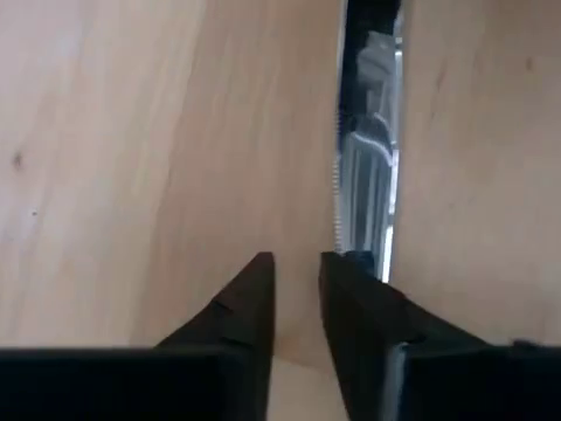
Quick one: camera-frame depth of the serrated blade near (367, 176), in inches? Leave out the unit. 4.7
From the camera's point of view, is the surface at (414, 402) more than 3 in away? No.
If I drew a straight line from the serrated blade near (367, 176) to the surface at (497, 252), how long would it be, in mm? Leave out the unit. 43
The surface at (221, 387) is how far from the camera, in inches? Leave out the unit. 1.4
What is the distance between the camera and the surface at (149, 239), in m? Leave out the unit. 0.129
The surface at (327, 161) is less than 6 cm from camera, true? No.
